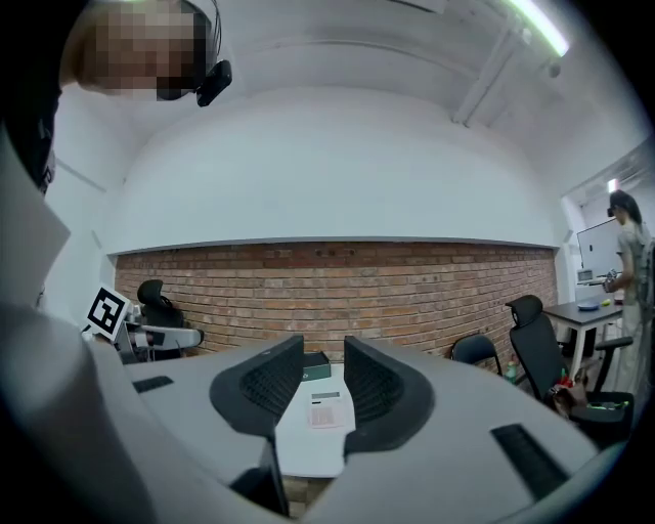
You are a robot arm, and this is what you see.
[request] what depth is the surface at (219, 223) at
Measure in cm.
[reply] 78.6cm
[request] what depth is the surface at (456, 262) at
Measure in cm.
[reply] 89.2cm
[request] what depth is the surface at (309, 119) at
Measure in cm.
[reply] 94.9cm
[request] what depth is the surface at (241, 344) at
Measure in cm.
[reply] 79.2cm
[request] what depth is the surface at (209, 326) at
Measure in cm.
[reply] 80.9cm
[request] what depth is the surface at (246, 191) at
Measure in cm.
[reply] 81.9cm
